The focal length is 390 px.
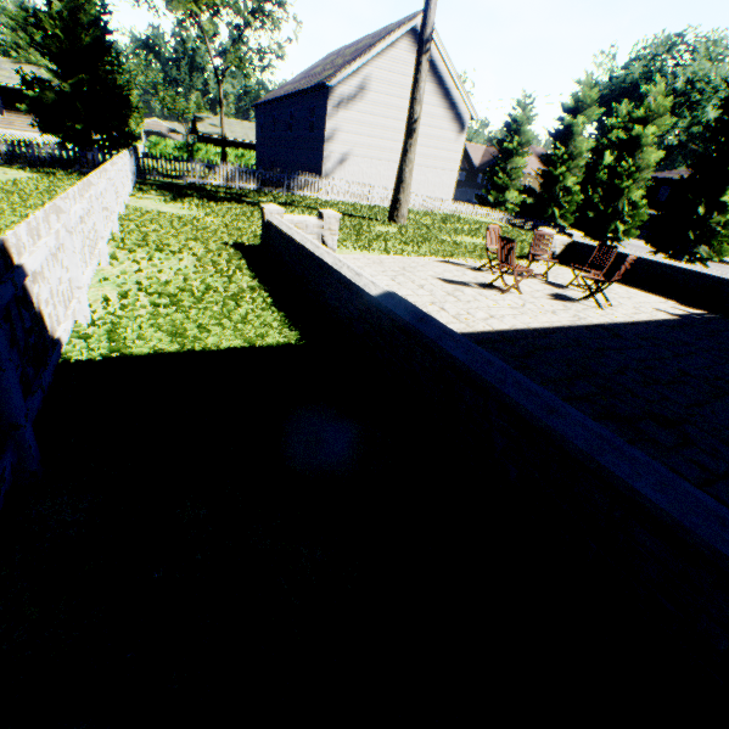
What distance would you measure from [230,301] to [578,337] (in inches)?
219

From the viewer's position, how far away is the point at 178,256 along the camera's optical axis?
7794 mm

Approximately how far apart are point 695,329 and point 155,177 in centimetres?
2297

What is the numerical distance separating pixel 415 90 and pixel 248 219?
8356mm

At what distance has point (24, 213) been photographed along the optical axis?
9.05 meters

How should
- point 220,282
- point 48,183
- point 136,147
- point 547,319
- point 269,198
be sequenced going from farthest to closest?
point 136,147, point 269,198, point 48,183, point 547,319, point 220,282

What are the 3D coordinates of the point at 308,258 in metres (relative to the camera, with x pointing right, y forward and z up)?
(-0.91, 6.25, 1.72)

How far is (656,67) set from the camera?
60630 millimetres

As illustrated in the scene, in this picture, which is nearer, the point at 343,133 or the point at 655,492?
the point at 655,492

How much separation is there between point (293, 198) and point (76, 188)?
17.1 metres

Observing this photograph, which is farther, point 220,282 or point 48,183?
point 48,183

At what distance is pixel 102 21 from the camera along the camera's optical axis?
19172 mm

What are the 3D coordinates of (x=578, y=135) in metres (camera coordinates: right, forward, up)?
(16.32, 29.62, 17.50)

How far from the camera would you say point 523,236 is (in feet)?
66.4

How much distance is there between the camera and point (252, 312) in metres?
5.52

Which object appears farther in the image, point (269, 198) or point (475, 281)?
point (269, 198)

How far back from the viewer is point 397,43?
2218cm

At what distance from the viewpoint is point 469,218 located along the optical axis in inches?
1005

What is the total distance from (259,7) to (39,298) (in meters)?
46.9

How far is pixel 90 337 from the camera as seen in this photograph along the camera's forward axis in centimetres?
422

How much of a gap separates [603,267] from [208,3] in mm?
45259

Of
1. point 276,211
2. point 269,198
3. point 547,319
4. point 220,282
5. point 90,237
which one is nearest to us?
point 90,237

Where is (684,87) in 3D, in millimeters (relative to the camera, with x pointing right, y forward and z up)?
(49665, 60430, 43176)
